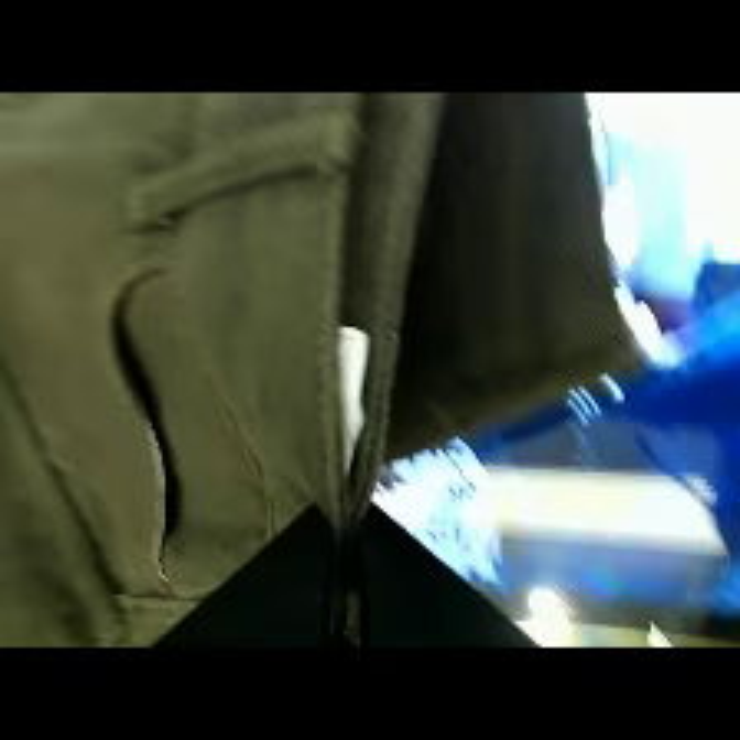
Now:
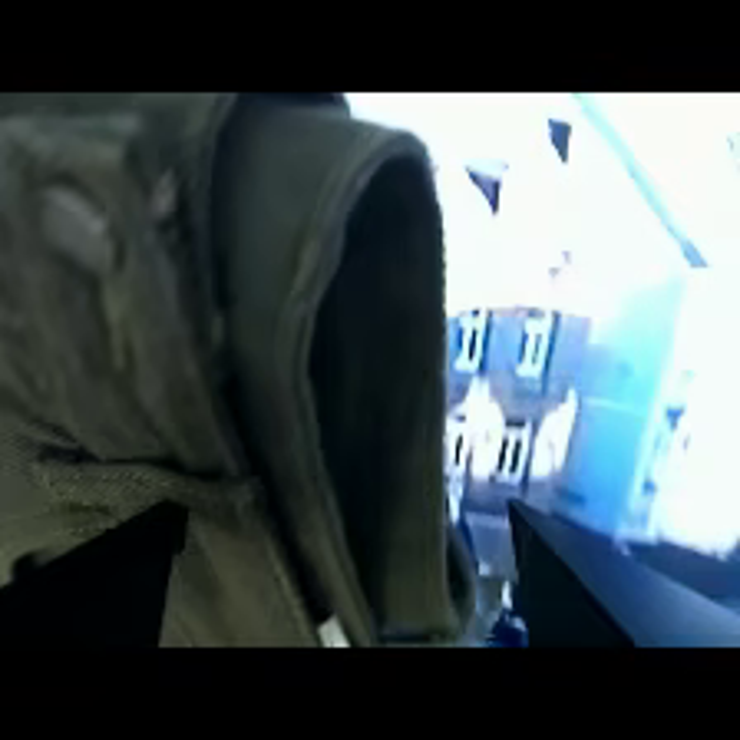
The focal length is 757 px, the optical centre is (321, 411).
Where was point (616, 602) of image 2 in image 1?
on the gripper
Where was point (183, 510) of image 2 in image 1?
moved
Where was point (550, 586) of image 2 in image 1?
on the gripper
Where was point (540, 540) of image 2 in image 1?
on the gripper
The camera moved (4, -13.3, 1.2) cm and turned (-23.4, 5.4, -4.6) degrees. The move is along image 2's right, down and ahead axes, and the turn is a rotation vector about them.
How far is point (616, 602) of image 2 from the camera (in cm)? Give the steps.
In image 1: it moves with the camera, so can't triangulate
Estimated depth ≈ 13.8 cm
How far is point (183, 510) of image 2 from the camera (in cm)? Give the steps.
In image 1: it moved, so can't triangulate
Estimated depth ≈ 19.3 cm
